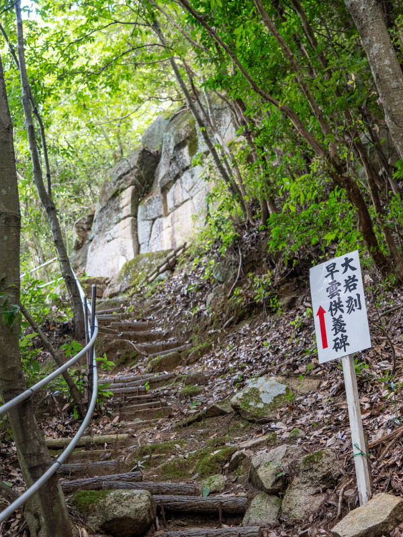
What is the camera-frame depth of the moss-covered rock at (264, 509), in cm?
368.2
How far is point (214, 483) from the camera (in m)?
4.141
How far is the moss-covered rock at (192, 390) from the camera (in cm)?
675.0
